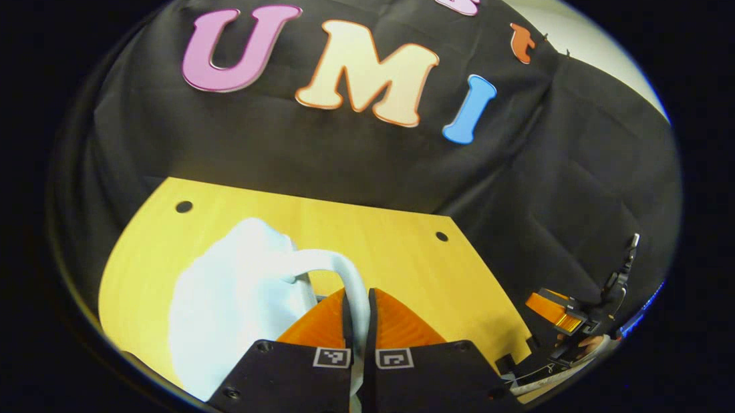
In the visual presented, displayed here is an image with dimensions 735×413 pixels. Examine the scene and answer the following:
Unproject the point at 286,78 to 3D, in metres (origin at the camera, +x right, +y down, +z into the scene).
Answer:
(-0.199, -0.360, 0.412)

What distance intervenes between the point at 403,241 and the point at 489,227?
26.77 inches

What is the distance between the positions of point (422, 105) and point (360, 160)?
272 mm

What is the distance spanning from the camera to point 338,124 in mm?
543

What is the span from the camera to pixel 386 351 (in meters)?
0.063

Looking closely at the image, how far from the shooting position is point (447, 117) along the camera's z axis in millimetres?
590

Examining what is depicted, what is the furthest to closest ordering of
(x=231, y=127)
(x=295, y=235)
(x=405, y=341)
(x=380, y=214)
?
(x=380, y=214), (x=295, y=235), (x=231, y=127), (x=405, y=341)

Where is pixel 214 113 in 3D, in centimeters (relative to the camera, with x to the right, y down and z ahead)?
(-40.6, -27.9, 40.5)

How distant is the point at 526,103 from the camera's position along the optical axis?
575 millimetres

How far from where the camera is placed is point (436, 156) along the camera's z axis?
69.7 cm

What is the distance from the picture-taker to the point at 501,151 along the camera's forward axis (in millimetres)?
734

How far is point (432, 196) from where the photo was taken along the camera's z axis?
0.845m

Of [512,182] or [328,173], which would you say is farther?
[512,182]

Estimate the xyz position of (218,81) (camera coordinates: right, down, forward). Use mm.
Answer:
(-375, -356, 350)

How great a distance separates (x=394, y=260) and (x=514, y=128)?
0.747 meters

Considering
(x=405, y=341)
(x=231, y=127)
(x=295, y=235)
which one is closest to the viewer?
(x=405, y=341)

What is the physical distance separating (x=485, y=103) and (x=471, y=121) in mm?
97

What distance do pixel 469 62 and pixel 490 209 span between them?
84.6 centimetres

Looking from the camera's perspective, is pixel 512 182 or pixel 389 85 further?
pixel 512 182

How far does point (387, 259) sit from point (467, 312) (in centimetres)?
31.7

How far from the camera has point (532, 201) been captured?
0.818 metres

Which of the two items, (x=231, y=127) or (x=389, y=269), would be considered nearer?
(x=231, y=127)

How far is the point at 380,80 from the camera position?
1.550 feet
